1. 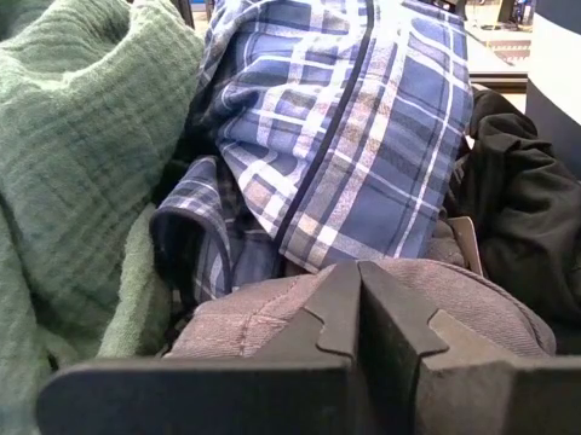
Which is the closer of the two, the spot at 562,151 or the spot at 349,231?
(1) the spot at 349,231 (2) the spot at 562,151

1

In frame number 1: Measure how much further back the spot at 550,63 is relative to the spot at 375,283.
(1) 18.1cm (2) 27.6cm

2

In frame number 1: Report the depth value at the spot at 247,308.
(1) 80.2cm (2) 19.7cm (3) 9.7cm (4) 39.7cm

3

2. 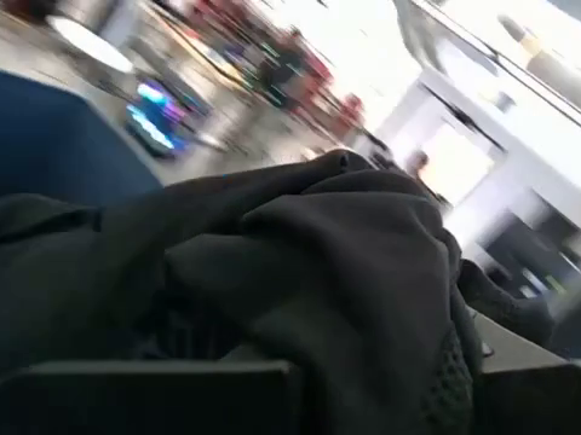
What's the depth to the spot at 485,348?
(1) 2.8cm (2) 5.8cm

2

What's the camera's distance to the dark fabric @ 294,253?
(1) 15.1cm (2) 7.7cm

2

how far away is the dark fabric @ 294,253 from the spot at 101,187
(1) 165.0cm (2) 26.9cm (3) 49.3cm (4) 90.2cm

3

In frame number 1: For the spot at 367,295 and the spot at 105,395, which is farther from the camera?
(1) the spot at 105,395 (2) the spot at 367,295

2

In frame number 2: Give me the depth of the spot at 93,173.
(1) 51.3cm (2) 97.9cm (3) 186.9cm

1

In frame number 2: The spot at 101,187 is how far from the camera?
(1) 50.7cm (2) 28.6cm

1

